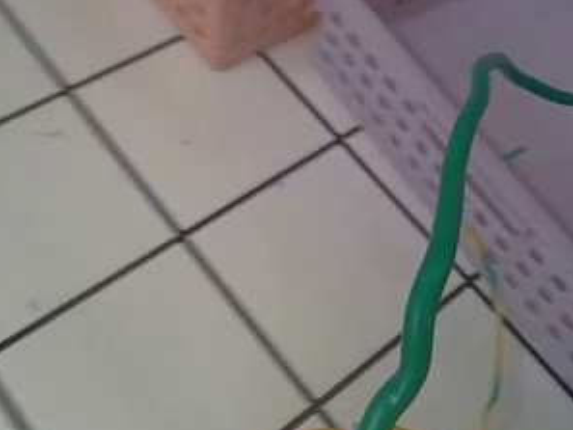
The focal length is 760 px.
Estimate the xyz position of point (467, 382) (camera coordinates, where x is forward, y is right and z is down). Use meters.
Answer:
(0.347, 0.083, 0.077)

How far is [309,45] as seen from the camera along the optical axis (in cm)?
42.7

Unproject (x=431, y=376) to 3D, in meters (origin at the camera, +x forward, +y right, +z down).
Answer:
(0.345, 0.066, 0.073)

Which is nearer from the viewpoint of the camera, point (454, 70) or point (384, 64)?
point (384, 64)

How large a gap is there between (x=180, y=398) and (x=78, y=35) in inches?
7.91

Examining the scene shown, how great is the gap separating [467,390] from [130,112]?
212 mm

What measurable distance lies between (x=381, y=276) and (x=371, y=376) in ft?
0.163

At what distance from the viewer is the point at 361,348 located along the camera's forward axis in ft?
1.138

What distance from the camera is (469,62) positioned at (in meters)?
0.437

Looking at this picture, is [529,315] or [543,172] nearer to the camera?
[529,315]

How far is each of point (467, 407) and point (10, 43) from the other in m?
0.289

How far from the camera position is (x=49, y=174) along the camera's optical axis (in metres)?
0.365

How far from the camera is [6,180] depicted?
0.360m

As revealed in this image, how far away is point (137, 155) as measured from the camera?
1.238ft

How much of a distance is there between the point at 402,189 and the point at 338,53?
0.077m

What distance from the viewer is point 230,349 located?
13.29 inches

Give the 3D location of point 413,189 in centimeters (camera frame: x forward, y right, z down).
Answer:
(38.7, 6.5, -1.3)

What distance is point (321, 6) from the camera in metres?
0.374

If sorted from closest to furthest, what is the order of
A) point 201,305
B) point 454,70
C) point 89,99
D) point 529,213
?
point 529,213 → point 201,305 → point 89,99 → point 454,70

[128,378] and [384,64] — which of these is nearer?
[128,378]

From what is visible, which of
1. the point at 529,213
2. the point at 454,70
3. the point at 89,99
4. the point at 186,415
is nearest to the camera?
the point at 529,213

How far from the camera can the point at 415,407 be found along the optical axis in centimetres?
33.7
